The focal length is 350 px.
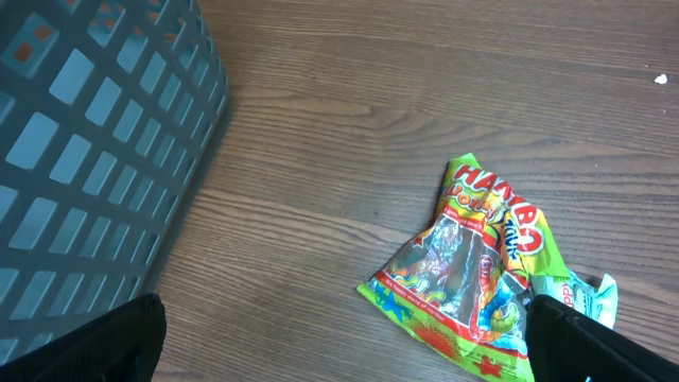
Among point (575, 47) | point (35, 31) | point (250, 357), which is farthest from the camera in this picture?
point (575, 47)

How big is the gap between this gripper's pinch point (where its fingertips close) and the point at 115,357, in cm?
5.2

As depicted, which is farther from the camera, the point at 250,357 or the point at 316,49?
the point at 316,49

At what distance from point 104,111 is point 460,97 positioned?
0.310 metres

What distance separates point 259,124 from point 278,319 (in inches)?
7.82

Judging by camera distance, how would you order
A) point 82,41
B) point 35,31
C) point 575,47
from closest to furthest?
point 35,31, point 82,41, point 575,47

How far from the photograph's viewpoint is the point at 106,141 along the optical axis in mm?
204

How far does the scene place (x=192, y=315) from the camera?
1.028ft

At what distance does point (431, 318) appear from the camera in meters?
0.265

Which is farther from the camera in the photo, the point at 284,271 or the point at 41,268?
the point at 284,271

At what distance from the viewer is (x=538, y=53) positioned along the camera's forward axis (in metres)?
0.364

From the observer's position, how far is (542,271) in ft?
0.835

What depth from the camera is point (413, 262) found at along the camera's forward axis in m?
0.280

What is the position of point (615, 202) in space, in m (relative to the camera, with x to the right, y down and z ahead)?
(0.248, 0.009, 0.309)

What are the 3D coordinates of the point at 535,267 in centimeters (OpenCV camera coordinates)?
(14.5, 5.7, 25.6)

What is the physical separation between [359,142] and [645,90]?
0.950 feet

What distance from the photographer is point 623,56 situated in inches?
13.91

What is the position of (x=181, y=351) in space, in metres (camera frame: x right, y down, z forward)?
(-0.142, 0.142, 0.304)

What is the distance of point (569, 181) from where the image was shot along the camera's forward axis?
31.8 centimetres

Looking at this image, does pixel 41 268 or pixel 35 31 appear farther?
pixel 41 268

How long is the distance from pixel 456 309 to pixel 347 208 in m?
0.130

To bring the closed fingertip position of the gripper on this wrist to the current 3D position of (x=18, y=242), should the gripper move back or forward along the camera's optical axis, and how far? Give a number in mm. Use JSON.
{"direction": "forward", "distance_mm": 73}

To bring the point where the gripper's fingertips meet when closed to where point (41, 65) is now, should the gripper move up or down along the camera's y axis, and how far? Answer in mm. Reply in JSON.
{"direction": "up", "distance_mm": 92}

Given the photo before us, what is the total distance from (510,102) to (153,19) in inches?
12.63

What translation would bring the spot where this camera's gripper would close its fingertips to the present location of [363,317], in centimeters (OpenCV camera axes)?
(2.0, 7.5, 20.4)

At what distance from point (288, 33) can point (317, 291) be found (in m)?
0.294

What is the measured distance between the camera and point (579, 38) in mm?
365
